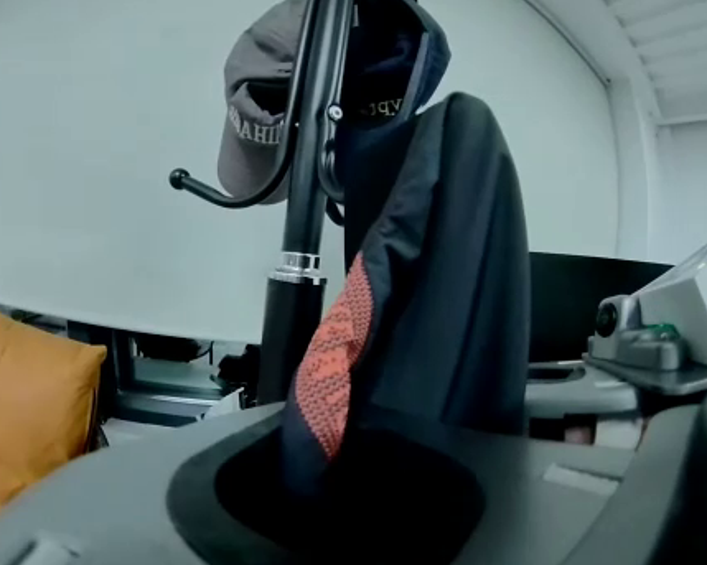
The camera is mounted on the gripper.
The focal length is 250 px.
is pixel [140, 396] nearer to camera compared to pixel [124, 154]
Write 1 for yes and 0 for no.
0
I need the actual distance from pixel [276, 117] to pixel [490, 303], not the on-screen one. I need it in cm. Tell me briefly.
roughly 23.1 cm
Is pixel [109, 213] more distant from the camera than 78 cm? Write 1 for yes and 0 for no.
0
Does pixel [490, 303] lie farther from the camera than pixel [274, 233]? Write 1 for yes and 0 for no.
0
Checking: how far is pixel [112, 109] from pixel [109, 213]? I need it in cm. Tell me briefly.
Estimated: 26.1 cm.
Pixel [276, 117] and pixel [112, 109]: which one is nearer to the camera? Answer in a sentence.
Pixel [276, 117] is the nearer one.
